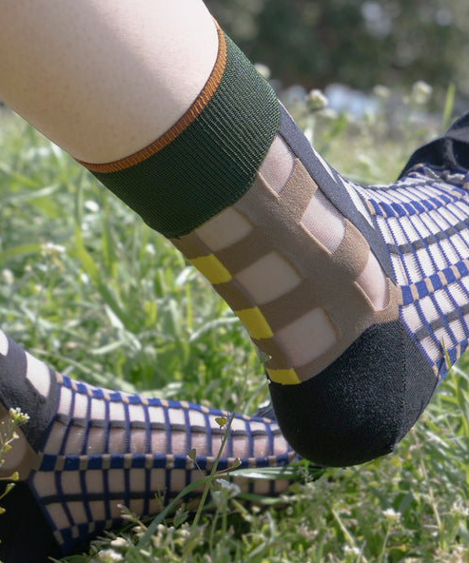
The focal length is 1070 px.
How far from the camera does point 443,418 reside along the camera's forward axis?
1.39m

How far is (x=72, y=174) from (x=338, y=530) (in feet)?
4.17

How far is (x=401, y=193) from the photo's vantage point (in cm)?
129

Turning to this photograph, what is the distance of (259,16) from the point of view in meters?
16.1

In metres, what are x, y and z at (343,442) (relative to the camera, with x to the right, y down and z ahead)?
(0.11, 0.16, 1.07)

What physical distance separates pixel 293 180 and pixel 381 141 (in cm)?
225

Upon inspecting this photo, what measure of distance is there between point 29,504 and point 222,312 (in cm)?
58

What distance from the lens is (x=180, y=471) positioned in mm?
1225

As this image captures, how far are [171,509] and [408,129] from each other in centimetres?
147

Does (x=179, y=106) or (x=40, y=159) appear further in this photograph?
(x=40, y=159)

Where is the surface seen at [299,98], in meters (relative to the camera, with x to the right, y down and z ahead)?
(0.14, -0.40, 2.32)

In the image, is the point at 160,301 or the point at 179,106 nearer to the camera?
the point at 179,106

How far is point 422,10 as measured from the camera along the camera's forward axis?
16.3 metres

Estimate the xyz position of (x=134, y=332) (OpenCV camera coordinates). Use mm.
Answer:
(-158, 80, 1687)

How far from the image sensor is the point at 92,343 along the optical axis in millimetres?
1707

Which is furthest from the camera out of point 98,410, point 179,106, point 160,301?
point 160,301

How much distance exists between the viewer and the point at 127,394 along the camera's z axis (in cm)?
132

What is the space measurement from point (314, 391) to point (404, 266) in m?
0.19

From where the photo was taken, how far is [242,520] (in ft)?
4.22

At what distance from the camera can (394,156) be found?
285 cm

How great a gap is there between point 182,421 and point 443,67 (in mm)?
16168

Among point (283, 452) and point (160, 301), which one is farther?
point (160, 301)

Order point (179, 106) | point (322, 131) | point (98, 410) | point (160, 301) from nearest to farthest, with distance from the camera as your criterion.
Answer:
point (179, 106) → point (98, 410) → point (160, 301) → point (322, 131)
